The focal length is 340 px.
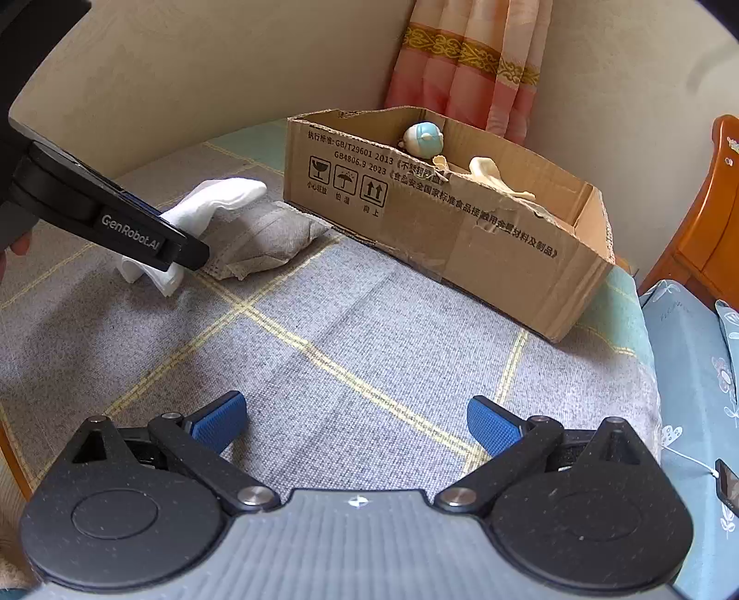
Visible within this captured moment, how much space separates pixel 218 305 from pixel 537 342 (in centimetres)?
21.2

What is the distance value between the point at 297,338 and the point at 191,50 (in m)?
0.381

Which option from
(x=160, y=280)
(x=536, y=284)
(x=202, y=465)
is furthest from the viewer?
(x=536, y=284)

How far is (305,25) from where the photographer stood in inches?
15.41

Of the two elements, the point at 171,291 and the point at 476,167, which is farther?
the point at 476,167

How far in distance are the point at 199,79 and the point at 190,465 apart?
1.472 feet

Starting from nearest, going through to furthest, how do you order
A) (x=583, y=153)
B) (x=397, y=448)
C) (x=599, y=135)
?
(x=397, y=448) < (x=599, y=135) < (x=583, y=153)

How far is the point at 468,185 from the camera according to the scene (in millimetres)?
190

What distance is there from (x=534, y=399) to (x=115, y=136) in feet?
1.517

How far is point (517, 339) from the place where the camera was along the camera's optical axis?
0.719 feet

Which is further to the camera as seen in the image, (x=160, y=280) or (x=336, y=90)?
(x=336, y=90)

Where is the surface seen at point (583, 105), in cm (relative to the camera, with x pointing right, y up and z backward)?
(70.4, 66.5, -75.2)

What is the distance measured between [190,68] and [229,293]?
32.6 cm

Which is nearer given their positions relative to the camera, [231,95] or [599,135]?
[231,95]

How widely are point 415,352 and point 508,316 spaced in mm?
84

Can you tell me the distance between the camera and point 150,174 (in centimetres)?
29.7

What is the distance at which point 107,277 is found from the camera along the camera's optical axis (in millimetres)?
190

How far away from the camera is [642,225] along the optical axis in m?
0.841

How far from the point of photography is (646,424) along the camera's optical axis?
175mm

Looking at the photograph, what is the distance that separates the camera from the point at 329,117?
26.6 cm

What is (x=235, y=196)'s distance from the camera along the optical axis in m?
0.183

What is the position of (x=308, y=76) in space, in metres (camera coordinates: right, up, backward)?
(-0.087, 0.411, -0.478)

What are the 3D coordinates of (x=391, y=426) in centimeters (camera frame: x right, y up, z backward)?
(1.6, -5.4, -16.2)
